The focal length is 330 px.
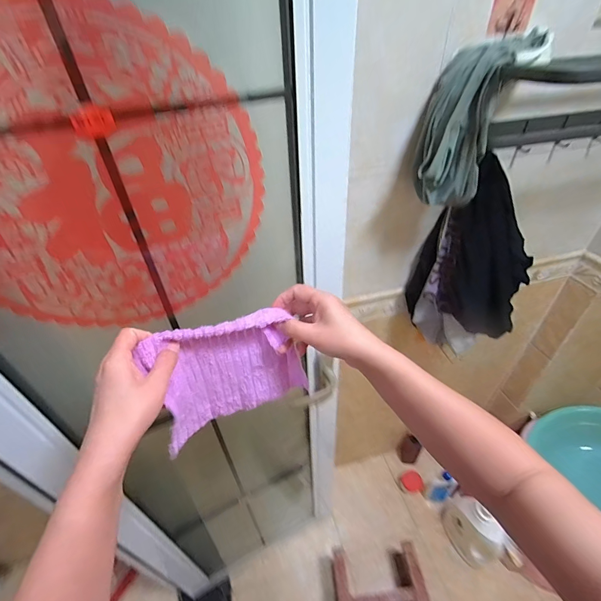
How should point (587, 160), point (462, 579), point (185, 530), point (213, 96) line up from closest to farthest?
point (213, 96) → point (587, 160) → point (462, 579) → point (185, 530)

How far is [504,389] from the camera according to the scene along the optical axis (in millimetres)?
1293

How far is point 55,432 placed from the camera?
1.542 feet

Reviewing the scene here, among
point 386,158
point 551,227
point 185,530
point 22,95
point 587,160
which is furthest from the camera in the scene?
point 185,530

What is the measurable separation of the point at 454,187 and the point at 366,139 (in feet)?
0.584

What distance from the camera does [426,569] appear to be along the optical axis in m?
1.148

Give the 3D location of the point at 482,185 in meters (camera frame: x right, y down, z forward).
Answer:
(0.339, -0.214, 0.615)

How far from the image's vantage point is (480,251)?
68.4 centimetres

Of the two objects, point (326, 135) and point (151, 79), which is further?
point (326, 135)

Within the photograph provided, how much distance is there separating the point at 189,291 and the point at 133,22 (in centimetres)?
27.7

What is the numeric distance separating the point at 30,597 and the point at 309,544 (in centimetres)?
120.1

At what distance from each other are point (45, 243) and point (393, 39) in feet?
1.803

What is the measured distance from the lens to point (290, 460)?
4.324ft

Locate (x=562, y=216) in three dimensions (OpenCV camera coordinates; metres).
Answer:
(0.687, -0.221, 0.871)

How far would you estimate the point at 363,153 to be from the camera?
609mm

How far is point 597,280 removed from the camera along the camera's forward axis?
35.87 inches

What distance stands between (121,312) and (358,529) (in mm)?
1250

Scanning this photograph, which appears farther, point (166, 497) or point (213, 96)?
point (166, 497)

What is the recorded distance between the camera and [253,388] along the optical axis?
1.448ft

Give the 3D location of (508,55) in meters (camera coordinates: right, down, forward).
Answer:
(0.293, -0.345, 0.467)

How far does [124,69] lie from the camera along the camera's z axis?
29.0cm

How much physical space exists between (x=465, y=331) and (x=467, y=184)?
342mm
